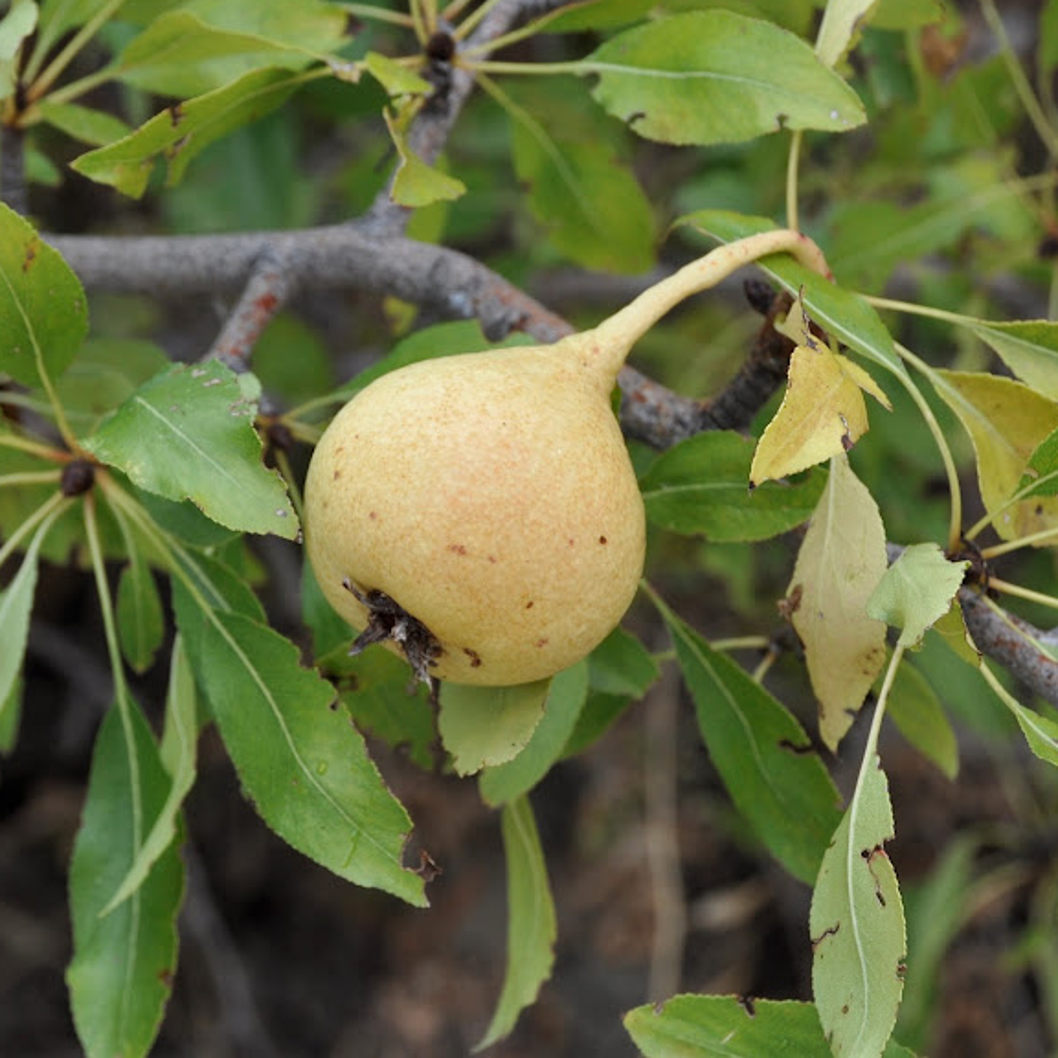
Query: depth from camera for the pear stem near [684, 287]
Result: 0.208 m.
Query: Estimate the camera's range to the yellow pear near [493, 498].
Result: 0.186 m.
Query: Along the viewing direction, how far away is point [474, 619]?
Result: 0.188 m.
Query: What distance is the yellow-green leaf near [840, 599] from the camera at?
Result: 0.202 m.
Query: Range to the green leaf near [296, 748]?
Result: 0.208 m.
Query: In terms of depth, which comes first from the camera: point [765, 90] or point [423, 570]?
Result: Point [423, 570].
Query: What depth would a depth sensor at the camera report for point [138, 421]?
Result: 0.201 m.
